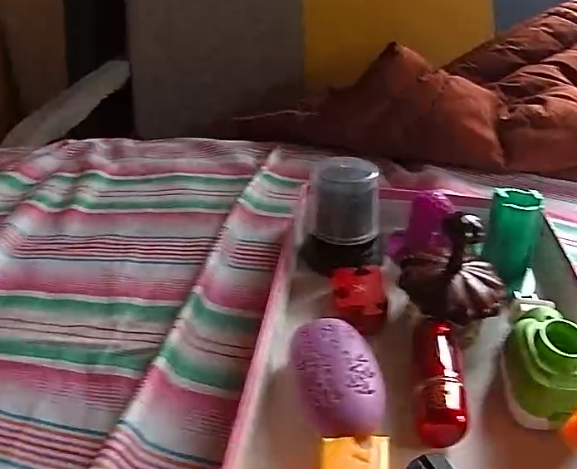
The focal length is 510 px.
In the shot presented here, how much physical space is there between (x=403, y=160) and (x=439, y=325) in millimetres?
264

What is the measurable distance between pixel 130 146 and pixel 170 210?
172mm

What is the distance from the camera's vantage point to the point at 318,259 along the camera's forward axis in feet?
1.102

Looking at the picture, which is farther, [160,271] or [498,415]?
[160,271]

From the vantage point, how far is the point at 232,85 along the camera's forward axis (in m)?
1.029

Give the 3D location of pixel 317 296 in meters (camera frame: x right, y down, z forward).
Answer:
(0.018, 0.038, 0.316)

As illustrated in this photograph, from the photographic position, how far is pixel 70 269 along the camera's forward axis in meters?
0.357

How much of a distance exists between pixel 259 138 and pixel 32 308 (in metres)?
0.323

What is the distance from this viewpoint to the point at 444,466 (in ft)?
0.328

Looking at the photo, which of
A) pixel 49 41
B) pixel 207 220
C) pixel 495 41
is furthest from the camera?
pixel 49 41

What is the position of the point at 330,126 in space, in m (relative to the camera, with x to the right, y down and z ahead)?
(0.043, -0.106, 0.494)

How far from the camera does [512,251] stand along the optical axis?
31.7cm

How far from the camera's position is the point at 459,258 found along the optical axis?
27.1 centimetres

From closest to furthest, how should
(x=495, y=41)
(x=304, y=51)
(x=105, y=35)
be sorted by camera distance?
1. (x=495, y=41)
2. (x=304, y=51)
3. (x=105, y=35)

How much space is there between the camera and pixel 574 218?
1.379 ft

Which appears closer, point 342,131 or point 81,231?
point 81,231

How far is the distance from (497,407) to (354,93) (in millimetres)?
324

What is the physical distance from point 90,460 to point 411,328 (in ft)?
0.630

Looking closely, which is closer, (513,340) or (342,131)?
(513,340)

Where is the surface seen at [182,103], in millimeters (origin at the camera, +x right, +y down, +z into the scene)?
(-218, -285, 1056)

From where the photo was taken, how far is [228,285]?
1.085ft

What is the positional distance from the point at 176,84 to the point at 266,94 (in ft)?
0.637

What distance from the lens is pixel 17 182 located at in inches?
18.96
